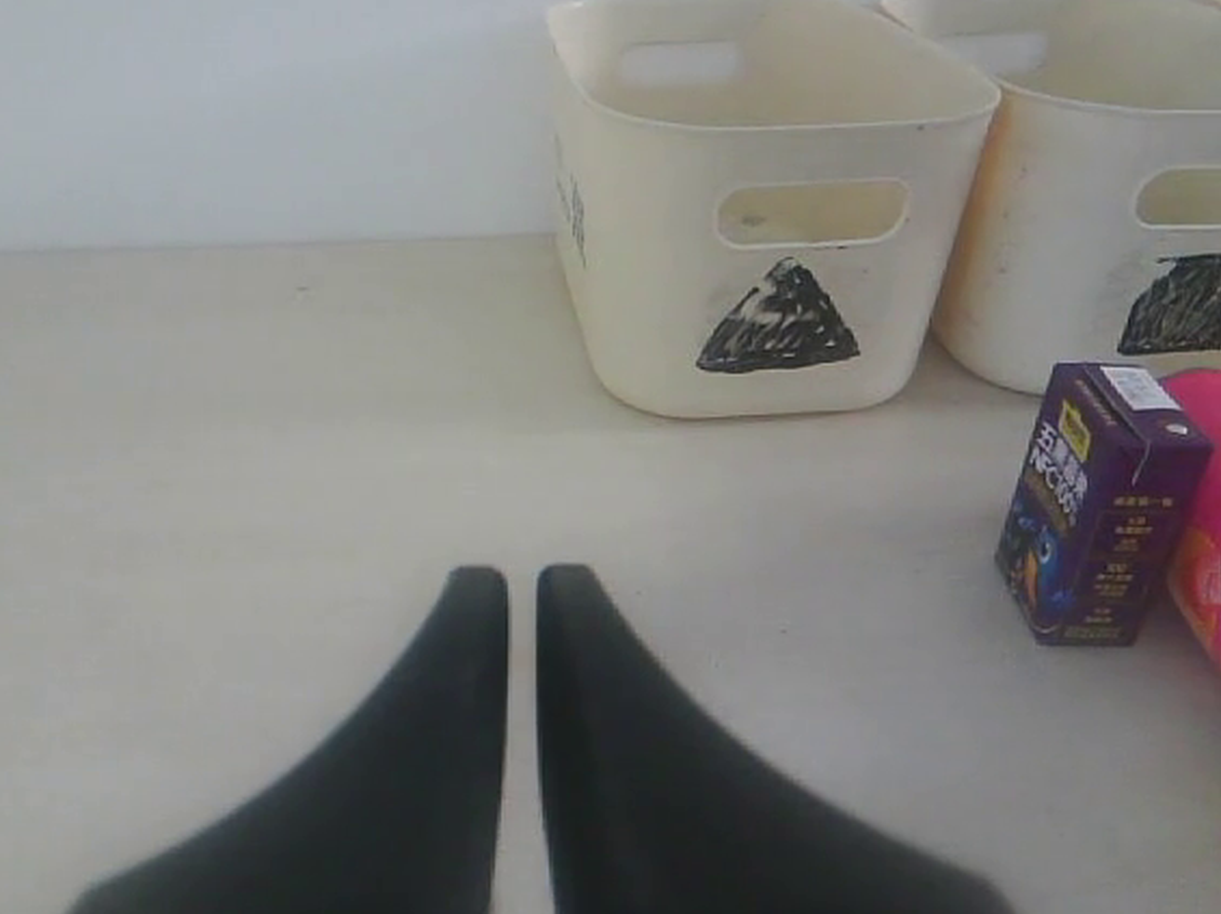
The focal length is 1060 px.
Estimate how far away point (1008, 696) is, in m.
0.36
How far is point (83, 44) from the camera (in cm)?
61.3
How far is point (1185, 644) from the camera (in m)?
0.38
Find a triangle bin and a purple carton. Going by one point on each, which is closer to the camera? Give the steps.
Triangle bin: pixel (638, 249), depth ≈ 45.4 cm
Purple carton: pixel (1107, 500), depth ≈ 33.6 cm
Depths: 33.6 < 45.4
Closer: purple carton
